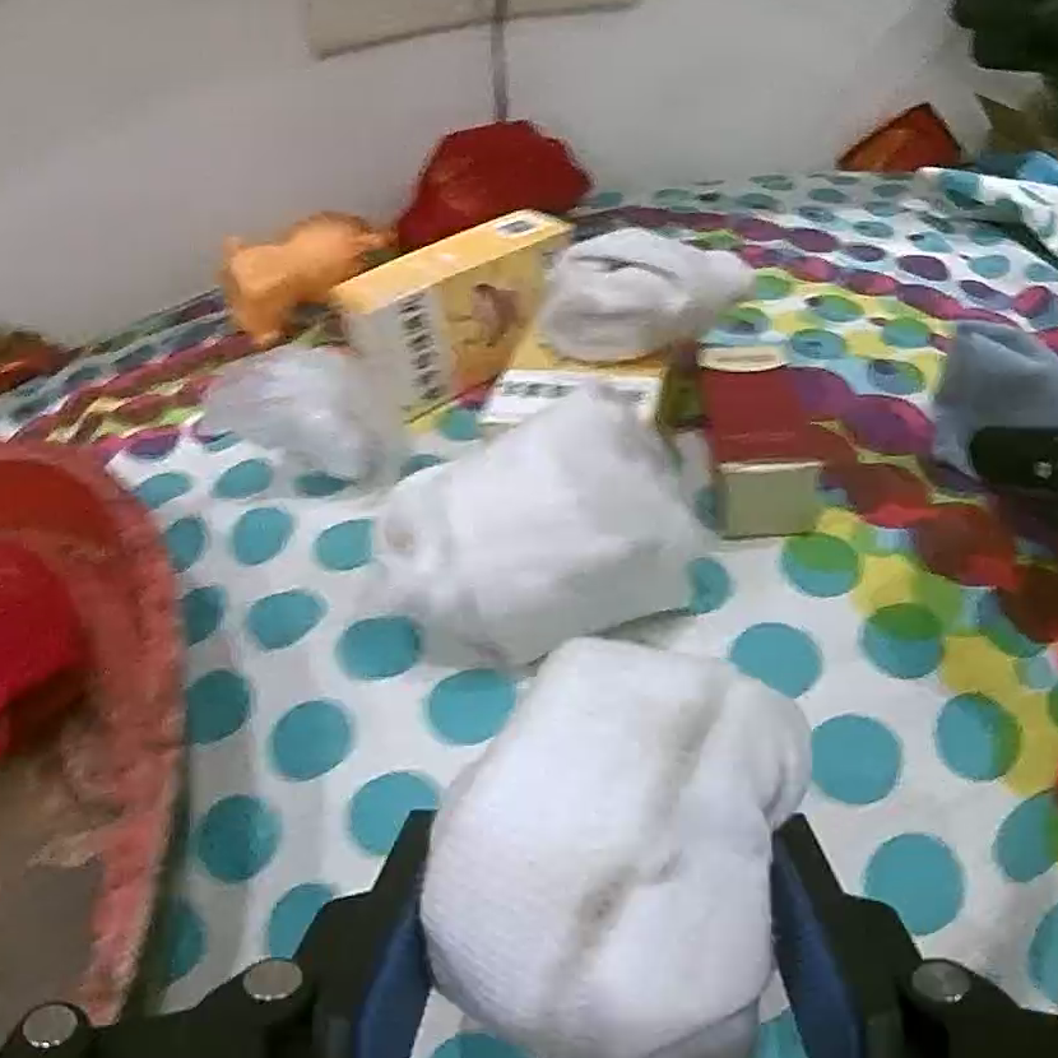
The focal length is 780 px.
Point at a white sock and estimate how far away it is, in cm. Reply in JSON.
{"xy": [593, 899], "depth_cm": 8.9}
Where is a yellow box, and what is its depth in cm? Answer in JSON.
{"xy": [437, 318], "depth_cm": 25.1}
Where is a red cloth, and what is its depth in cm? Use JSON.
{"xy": [479, 173], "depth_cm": 32.1}
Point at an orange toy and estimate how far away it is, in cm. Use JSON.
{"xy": [288, 272], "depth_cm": 30.0}
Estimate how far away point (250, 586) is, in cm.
22.5
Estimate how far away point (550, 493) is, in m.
0.171
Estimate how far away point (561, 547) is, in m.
0.172
